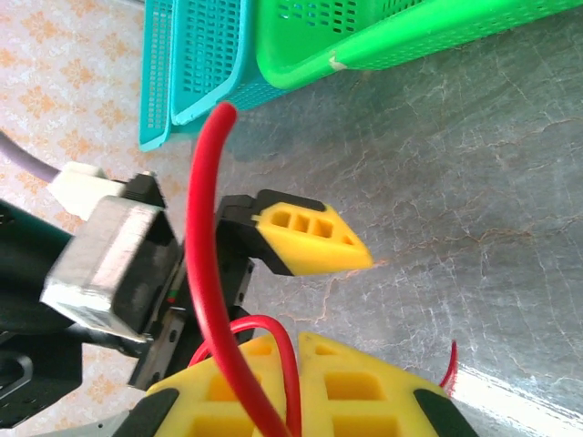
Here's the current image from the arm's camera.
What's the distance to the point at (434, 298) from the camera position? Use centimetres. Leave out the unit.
25.1

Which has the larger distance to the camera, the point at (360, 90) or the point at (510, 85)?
point at (360, 90)

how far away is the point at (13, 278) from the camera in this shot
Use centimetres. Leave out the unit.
16.8

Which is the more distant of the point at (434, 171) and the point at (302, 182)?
point at (302, 182)

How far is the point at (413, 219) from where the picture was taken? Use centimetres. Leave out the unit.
26.8

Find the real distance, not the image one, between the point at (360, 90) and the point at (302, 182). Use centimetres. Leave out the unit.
11.8

